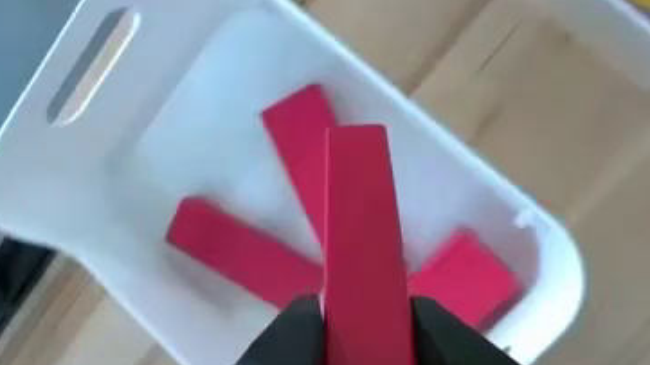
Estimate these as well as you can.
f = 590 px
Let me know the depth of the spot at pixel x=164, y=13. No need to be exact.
245 millimeters from the camera.
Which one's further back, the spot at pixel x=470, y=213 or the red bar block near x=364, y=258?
The more distant is the spot at pixel x=470, y=213.
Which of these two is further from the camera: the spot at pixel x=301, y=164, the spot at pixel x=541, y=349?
The farther one is the spot at pixel x=301, y=164.
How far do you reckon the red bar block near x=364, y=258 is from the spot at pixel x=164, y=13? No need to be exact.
Around 182 millimeters.
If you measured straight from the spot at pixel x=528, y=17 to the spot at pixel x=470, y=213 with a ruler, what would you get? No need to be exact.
Somewhere around 84 millimeters.
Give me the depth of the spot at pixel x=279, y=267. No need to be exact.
About 262 millimeters.
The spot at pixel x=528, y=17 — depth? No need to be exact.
That's 247 millimeters.
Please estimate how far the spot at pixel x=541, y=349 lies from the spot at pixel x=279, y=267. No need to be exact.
Roughly 127 millimeters.
